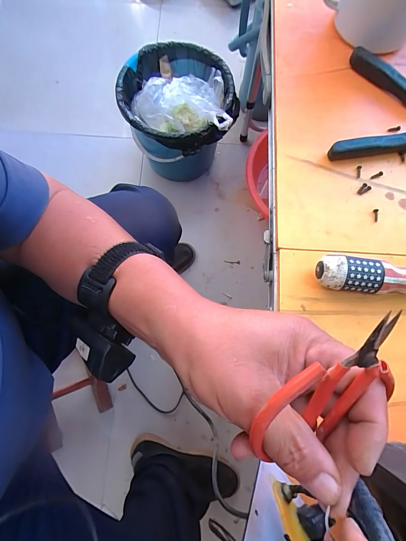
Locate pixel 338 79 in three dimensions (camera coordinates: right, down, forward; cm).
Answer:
(15.3, -21.5, 31.8)

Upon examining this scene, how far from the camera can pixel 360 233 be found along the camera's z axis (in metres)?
0.287

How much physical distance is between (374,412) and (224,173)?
2.827ft

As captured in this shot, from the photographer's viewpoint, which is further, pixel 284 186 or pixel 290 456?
pixel 284 186

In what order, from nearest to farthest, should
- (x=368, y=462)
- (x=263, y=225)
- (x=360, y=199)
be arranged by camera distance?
(x=368, y=462) < (x=360, y=199) < (x=263, y=225)

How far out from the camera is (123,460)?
696 millimetres

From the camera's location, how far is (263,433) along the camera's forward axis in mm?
139

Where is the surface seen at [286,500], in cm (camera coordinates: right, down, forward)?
(6.2, 17.0, 20.8)

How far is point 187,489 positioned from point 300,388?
57.5 centimetres

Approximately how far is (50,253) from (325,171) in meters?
0.291

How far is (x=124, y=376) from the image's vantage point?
762mm

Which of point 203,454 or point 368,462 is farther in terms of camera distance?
point 203,454

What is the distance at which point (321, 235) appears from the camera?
28.7 centimetres

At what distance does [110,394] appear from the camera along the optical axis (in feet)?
2.458

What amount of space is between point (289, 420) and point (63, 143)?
122.9 cm

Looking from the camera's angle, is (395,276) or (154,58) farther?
(154,58)

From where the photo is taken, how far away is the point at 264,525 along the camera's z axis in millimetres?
175

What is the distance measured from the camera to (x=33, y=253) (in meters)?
0.266

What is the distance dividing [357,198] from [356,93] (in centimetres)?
13.8

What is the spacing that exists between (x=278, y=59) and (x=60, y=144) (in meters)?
0.996

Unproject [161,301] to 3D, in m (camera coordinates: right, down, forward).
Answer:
(-0.029, 0.022, 0.196)

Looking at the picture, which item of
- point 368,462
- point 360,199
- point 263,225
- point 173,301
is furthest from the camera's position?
point 263,225

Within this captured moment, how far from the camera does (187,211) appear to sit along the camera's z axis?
89.3 centimetres
